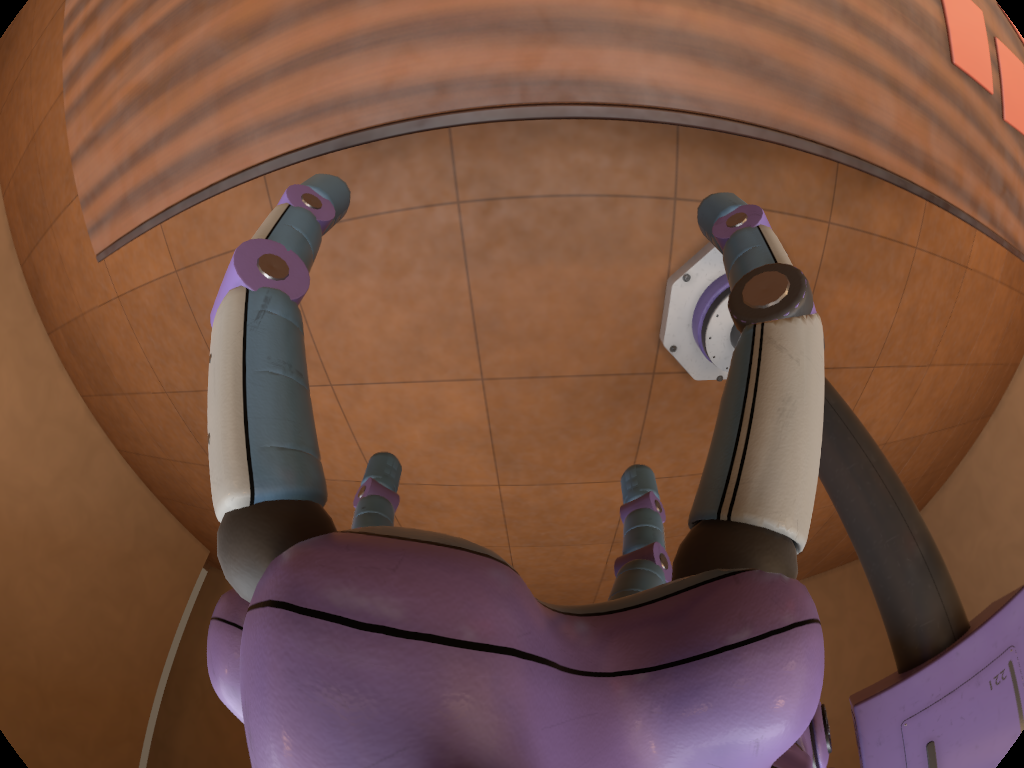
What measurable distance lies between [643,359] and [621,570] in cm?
114.2

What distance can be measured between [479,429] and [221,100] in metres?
1.33

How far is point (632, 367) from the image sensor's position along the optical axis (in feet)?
4.03

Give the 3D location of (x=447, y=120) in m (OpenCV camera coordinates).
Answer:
(-0.039, -0.161, 0.185)

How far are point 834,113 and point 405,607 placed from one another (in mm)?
346

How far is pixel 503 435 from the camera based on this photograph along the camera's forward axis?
56.92 inches

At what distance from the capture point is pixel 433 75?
16.7 cm

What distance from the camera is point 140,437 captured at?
67.45 inches

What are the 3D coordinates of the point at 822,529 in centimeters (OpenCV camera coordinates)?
(244.3, 114.5, 205.2)

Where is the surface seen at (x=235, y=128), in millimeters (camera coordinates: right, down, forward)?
(-203, -187, 173)

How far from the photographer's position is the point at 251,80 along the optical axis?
0.15 meters

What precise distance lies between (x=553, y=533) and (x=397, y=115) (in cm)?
199.8

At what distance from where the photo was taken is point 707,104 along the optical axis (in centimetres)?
16.6

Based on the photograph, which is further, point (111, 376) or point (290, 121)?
point (111, 376)

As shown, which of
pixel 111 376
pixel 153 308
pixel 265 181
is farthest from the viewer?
pixel 111 376

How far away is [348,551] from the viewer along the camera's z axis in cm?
3.0

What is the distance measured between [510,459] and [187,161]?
4.795 ft

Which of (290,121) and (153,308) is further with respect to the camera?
(153,308)

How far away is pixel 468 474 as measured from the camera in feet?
5.27

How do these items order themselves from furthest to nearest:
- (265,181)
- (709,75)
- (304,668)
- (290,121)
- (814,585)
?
1. (814,585)
2. (265,181)
3. (290,121)
4. (709,75)
5. (304,668)

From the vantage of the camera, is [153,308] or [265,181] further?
[153,308]

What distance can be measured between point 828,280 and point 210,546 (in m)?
5.11

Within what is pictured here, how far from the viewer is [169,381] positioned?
53.72 inches
